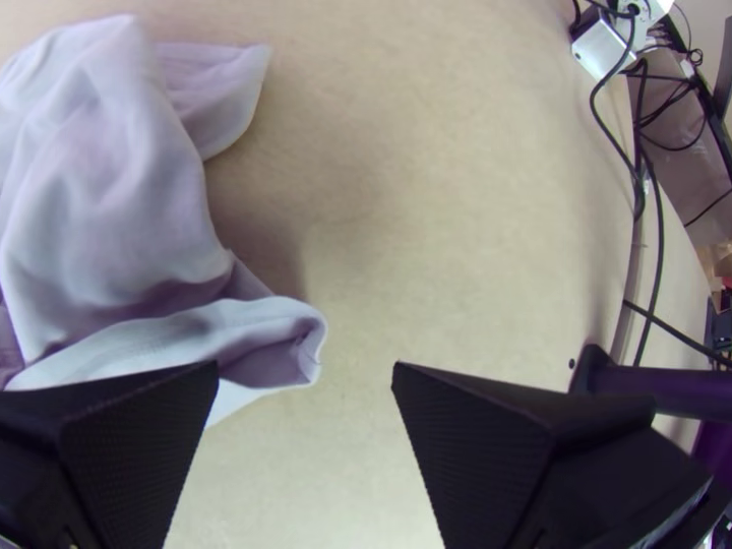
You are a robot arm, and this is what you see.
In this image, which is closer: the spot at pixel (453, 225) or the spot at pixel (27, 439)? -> The spot at pixel (27, 439)
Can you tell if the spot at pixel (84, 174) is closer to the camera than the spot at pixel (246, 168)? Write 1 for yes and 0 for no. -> 1
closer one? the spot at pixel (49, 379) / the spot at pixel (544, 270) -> The spot at pixel (49, 379)
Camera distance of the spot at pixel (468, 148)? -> Roughly 20 cm
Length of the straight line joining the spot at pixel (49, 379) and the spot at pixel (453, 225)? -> Roughly 20 cm
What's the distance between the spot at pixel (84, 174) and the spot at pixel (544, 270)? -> Roughly 24 cm
